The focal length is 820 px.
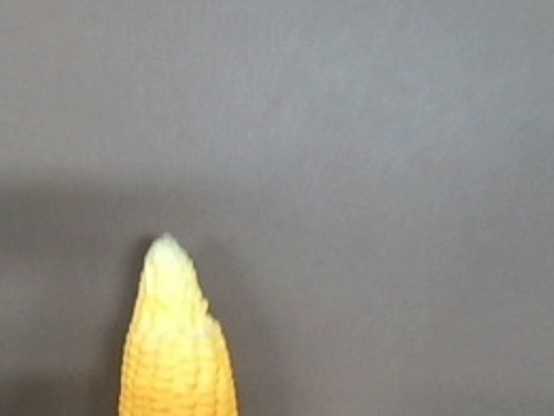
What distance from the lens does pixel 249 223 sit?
0.301 m

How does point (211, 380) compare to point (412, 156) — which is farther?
point (412, 156)

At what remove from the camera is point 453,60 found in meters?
0.304

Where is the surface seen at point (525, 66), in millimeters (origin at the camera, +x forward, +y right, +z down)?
(307, 88, -50)

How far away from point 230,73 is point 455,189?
0.302 feet

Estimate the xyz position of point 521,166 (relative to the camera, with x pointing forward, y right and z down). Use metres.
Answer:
(0.310, 0.087, -0.015)

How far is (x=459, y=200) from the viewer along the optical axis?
1.013 ft

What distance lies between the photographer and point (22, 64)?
0.945 ft

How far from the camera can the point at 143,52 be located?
29.2 cm

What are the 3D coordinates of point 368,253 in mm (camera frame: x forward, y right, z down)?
(307, 33, 17)

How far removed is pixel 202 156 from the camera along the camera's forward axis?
29.8 centimetres

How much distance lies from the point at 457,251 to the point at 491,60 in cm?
6.9

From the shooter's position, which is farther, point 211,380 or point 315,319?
point 315,319

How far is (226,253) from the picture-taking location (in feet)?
0.988

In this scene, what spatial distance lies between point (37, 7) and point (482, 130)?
16.5 cm

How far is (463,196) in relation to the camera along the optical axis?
0.309m

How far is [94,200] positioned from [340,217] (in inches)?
3.54

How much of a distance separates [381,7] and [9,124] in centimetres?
13.9

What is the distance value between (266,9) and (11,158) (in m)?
0.105

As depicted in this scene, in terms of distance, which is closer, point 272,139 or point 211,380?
point 211,380

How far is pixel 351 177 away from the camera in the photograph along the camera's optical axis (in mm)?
304
